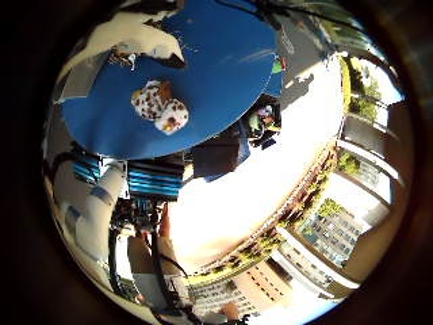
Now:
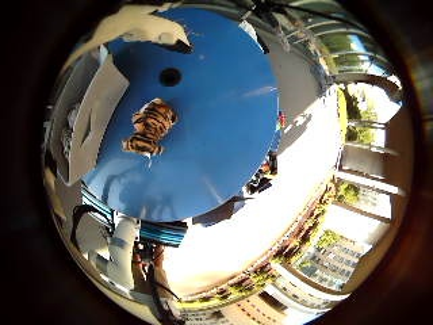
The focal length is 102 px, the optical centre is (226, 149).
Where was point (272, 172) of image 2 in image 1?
[276, 124]
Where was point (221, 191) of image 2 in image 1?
[219, 111]
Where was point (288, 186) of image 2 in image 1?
[291, 145]
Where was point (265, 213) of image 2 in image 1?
[269, 172]
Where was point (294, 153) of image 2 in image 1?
[296, 111]
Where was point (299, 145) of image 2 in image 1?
[302, 104]
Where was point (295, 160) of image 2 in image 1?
[298, 119]
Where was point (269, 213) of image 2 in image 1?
[273, 173]
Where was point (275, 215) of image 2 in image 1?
[278, 176]
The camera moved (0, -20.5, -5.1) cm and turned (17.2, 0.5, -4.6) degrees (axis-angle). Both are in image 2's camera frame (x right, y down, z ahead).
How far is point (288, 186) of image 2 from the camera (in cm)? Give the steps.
Match in image 1: (291, 145)
Lens distortion: too large to triangulate
Depth by eye: about 227.3 cm
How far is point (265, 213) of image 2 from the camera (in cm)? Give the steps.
Match in image 1: (269, 172)
Lens distortion: too large to triangulate
Depth by eye: about 200.6 cm
